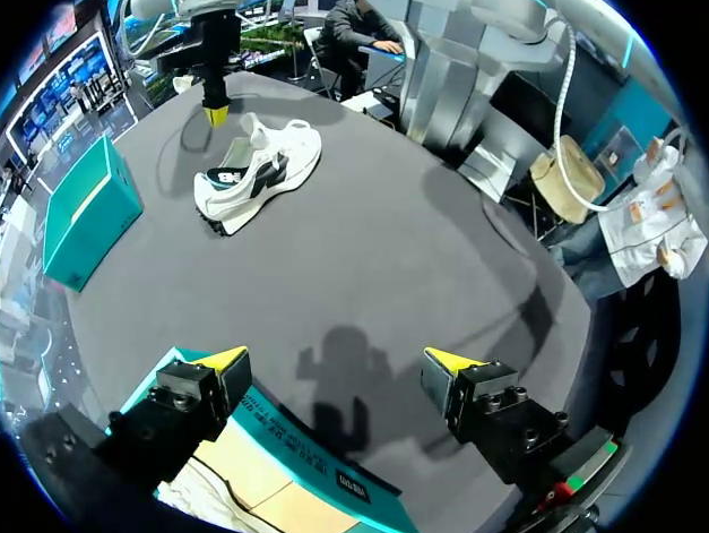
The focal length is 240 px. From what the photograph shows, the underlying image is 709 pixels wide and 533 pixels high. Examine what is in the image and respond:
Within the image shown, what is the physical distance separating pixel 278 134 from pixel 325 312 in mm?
325

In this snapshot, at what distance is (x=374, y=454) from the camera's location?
0.28 meters

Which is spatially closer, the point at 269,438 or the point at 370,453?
the point at 269,438

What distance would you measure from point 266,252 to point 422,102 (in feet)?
2.42

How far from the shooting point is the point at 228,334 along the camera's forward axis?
0.33m

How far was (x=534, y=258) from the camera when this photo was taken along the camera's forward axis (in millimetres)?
449

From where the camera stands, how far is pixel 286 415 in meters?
0.29

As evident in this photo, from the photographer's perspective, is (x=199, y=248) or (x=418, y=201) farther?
(x=418, y=201)

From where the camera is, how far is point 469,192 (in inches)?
19.42

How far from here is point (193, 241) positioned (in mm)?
381

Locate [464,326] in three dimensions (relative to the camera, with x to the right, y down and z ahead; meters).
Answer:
(0.190, 0.103, 0.374)

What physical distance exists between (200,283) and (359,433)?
0.36 meters

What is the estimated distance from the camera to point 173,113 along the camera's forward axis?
0.55 meters

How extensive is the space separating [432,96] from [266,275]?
0.77 meters

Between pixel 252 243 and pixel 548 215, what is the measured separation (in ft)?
6.97

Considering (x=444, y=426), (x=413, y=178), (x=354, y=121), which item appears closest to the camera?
(x=444, y=426)

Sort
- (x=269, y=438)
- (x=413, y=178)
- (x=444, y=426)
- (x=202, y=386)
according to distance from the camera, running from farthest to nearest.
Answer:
(x=413, y=178) > (x=444, y=426) > (x=269, y=438) > (x=202, y=386)

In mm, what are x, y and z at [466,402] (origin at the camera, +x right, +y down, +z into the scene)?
(40, 48, 68)

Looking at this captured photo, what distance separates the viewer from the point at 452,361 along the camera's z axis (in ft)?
0.29

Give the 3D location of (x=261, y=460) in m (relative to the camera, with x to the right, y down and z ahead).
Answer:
(-0.138, 0.295, 0.255)

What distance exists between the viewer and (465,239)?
442mm

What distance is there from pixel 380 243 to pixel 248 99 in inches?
25.89

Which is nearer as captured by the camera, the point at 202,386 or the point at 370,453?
the point at 202,386
